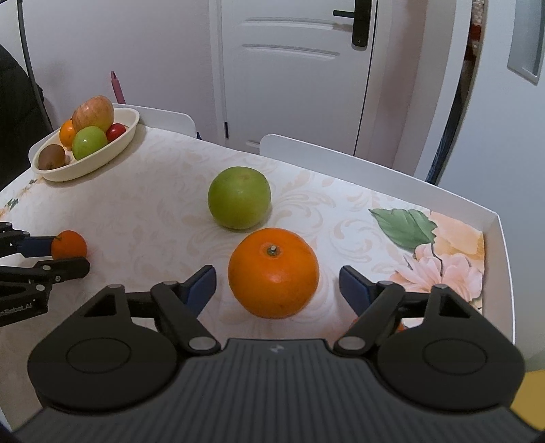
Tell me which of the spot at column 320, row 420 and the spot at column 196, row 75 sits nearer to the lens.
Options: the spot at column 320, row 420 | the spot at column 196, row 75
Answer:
the spot at column 320, row 420
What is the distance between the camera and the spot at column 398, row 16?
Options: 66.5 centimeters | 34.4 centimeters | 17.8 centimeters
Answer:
66.5 centimeters
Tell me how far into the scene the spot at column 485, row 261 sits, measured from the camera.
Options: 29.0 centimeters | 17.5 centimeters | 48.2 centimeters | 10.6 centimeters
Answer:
17.5 centimeters
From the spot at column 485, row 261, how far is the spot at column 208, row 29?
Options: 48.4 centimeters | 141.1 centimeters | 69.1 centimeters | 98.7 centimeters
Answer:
141.1 centimeters
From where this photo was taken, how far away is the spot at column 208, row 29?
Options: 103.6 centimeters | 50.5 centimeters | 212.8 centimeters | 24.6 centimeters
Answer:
103.6 centimeters
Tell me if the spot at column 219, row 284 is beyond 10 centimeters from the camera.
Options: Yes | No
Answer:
Yes
